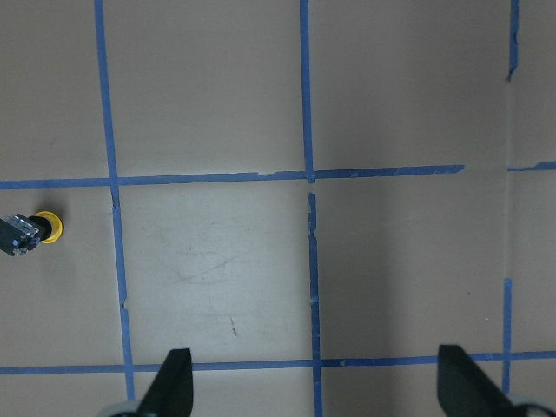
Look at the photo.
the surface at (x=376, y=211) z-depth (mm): 495
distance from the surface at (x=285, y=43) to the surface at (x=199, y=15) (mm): 106
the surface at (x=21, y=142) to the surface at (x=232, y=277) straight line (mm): 307
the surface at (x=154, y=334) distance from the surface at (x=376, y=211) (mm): 321
